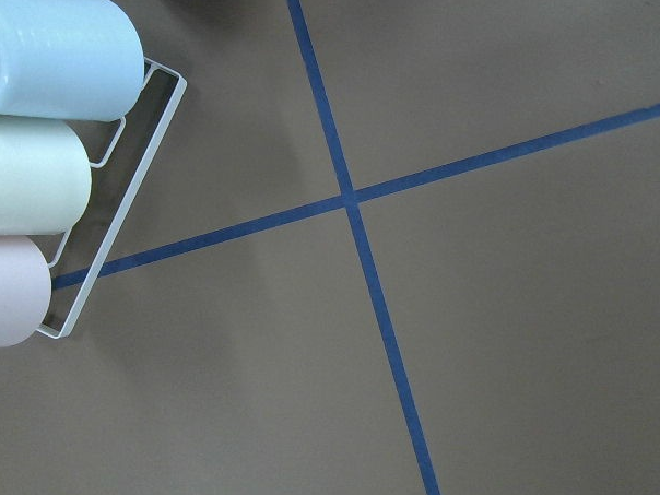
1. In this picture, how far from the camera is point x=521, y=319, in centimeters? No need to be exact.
39cm.
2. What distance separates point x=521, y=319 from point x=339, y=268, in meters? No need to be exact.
Roughly 0.14m in a straight line.
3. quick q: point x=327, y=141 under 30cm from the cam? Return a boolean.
False
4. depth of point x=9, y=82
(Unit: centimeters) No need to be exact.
Looks like 26cm.
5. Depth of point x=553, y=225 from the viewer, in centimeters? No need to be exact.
Estimated at 39cm.
